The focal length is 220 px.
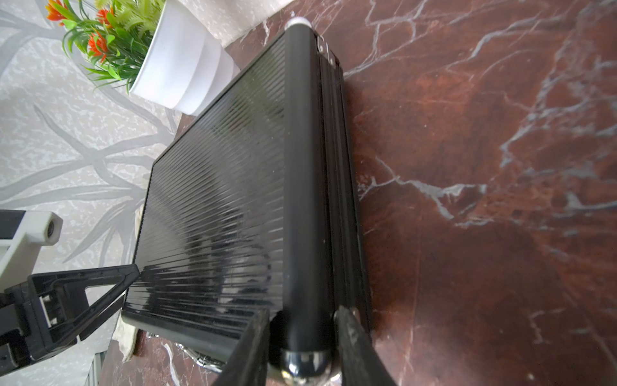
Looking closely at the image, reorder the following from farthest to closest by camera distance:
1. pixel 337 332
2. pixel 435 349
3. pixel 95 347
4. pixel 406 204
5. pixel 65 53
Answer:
pixel 95 347 → pixel 65 53 → pixel 406 204 → pixel 435 349 → pixel 337 332

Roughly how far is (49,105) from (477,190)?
0.69 metres

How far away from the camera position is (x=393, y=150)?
0.15 metres

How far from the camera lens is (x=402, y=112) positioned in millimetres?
151

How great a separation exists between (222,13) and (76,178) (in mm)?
446

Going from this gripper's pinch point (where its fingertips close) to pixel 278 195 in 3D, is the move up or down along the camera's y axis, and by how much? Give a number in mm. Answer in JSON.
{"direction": "up", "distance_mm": 50}

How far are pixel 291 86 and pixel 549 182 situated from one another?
136mm

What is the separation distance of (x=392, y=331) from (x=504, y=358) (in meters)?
0.05

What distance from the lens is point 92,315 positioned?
0.23 metres

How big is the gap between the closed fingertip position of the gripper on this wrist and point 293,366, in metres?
0.02

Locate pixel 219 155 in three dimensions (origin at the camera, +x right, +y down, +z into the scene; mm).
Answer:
(-68, -30, 180)

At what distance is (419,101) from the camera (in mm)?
145

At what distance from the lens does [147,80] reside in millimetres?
259

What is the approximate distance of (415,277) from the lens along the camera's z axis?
4.86 inches

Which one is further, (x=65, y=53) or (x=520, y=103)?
(x=65, y=53)

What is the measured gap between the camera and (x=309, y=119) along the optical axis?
124mm

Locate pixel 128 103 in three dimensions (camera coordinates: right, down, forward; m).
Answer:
(-0.406, -0.199, 0.509)

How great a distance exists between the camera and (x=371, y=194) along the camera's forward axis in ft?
0.50

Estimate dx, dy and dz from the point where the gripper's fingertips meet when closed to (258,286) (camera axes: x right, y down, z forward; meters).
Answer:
(-0.022, -0.008, 0.014)

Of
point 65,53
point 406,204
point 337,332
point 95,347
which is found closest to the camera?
point 337,332

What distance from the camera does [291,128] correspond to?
123 mm

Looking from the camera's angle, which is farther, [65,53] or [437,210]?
[65,53]

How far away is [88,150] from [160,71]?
37.3cm

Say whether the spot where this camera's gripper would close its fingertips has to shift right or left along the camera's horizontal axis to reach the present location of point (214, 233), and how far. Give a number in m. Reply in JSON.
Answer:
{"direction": "left", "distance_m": 0.062}

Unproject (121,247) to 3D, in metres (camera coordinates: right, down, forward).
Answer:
(-0.449, 0.125, 0.542)

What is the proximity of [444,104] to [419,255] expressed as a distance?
8.8 cm
